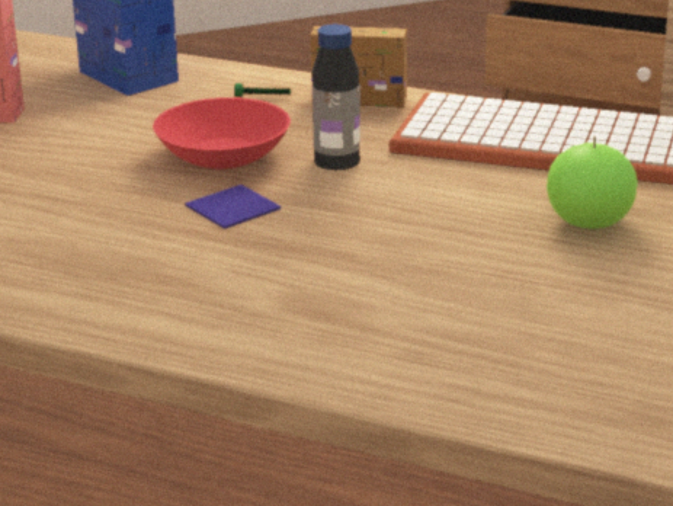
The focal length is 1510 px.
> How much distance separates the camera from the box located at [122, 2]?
4.9 ft
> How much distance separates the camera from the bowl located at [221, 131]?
4.7 ft
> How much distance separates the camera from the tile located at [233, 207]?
4.3 ft
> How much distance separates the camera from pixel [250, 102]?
4.7 ft
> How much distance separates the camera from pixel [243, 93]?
5.1 ft
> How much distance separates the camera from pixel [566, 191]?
4.0 ft
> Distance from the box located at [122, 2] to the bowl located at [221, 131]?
0.6 ft
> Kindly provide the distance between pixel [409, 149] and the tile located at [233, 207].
0.6 ft
